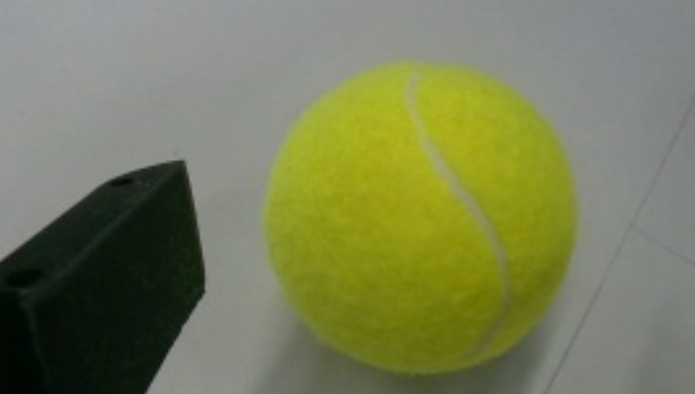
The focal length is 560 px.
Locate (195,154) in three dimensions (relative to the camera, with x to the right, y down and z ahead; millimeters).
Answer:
(-44, -12, 173)

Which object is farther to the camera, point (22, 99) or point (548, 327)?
point (22, 99)

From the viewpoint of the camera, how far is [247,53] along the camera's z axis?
7.71 inches

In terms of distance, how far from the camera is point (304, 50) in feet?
0.647

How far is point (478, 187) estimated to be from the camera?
93 millimetres

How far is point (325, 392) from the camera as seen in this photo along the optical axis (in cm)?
13.6

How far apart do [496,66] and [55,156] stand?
0.463ft

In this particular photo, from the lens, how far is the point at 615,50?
201 millimetres

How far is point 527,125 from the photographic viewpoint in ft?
0.337

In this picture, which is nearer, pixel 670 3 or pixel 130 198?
pixel 130 198

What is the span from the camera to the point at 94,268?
71 millimetres

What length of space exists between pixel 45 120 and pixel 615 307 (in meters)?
0.174

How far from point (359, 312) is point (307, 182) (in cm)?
2.4

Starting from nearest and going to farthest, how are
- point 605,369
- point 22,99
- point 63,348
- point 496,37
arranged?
point 63,348 → point 605,369 → point 22,99 → point 496,37

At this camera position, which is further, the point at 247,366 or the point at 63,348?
the point at 247,366

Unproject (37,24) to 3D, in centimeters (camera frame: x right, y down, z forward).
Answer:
(-10.0, -5.6, 20.0)

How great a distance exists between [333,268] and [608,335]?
0.090m

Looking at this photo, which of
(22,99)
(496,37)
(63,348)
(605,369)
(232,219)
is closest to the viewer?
(63,348)

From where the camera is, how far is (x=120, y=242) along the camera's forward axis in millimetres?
76

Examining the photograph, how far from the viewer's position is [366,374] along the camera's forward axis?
0.454 feet

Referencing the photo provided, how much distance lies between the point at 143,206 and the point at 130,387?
0.081ft

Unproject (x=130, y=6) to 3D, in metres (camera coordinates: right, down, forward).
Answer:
(-0.073, -0.064, 0.206)
